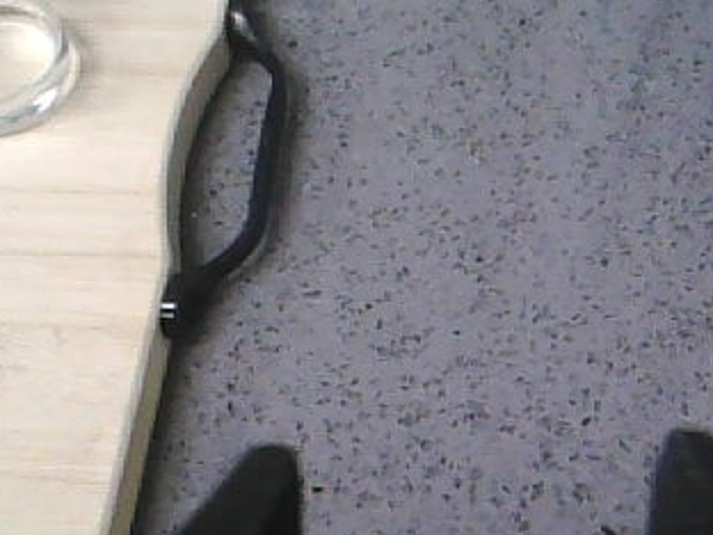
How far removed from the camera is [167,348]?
1.003 ft

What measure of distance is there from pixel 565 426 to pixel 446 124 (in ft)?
0.33

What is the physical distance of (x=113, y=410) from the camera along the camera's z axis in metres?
0.28

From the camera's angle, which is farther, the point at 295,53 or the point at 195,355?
the point at 295,53

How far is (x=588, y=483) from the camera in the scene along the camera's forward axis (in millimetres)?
279

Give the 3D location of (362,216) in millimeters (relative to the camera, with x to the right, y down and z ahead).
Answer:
(2, -15, 324)

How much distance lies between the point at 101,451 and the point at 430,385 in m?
0.08

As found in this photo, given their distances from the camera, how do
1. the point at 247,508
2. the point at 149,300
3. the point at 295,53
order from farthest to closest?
the point at 295,53, the point at 149,300, the point at 247,508

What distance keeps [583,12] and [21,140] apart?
17.4 cm

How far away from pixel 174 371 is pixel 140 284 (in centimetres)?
2.5

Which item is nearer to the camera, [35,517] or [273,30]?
[35,517]

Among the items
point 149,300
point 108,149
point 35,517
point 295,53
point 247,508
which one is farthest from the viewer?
point 295,53

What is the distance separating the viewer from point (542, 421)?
288 mm

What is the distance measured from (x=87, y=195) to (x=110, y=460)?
0.08 metres

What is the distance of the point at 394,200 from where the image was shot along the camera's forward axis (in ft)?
1.07

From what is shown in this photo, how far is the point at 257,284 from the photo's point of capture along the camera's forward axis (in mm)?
318

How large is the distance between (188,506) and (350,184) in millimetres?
101

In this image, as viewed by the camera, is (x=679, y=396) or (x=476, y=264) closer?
(x=679, y=396)

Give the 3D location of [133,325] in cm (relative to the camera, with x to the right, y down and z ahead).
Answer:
(-5.6, 1.5, 29.5)

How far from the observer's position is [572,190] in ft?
1.05

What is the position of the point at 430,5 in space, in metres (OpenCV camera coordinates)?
(0.024, -0.085, 0.359)

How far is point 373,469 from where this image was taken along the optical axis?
288 mm

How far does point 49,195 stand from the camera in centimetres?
31.8
